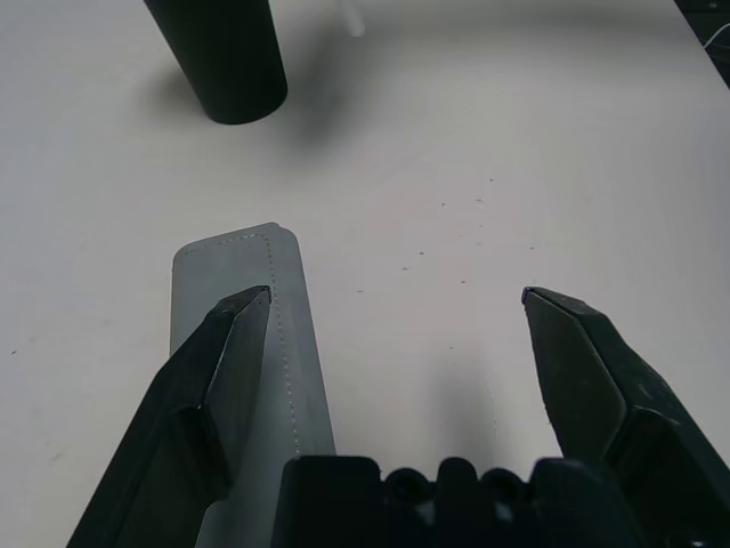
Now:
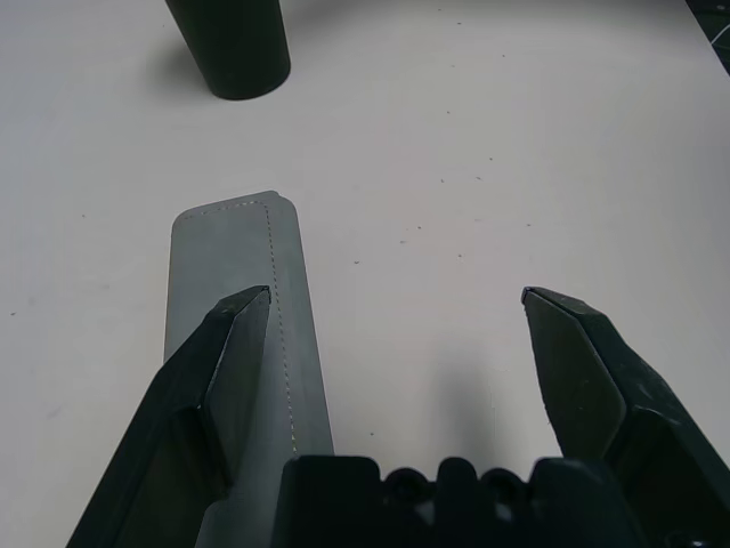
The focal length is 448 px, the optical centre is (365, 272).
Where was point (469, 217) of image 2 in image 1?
[471, 240]
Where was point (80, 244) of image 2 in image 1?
[80, 278]
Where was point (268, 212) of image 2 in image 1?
[269, 243]
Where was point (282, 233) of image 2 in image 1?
[283, 264]
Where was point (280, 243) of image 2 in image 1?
[282, 275]
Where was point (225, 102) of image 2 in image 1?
[221, 126]
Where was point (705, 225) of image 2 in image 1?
[708, 242]
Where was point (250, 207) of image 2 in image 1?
[250, 238]
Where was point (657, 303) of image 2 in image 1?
[664, 324]
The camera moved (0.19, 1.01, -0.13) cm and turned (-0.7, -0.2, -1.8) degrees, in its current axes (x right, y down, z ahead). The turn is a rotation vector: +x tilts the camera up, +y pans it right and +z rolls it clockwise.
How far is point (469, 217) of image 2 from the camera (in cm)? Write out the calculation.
Match in image 1: (471, 240)
Lens distortion: small
With the camera's turn undone = (471, 240) rotated by (0.7, 0.2, 1.8) degrees = (474, 238)
Parallax in y = 238 - 217 = 21 px
Pixels from centre = 238 - 272 = -34 px
Depth = (focal length * move down - pixels from centre * move ahead) / parallax = (448 * 1.01 - (-34) * (-0.13)) / 21 = (452.48 - 4.42) / 21 = 448.06 / 21 = 21.3 cm
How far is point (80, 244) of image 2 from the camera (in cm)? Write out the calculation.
Match in image 1: (80, 278)
Lens distortion: small
With the camera's turn undone = (80, 278) rotated by (0.7, 0.2, 1.8) degrees = (82, 264)
Parallax in y = 264 - 244 = 20 px
Pixels from centre = 264 - 272 = -8 px
Depth = (focal length * move down - pixels from centre * move ahead) / parallax = (448 * 1.01 - (-8) * (-0.13)) / 20 = (452.48 - 1.04) / 20 = 451.44 / 20 = 22.6 cm
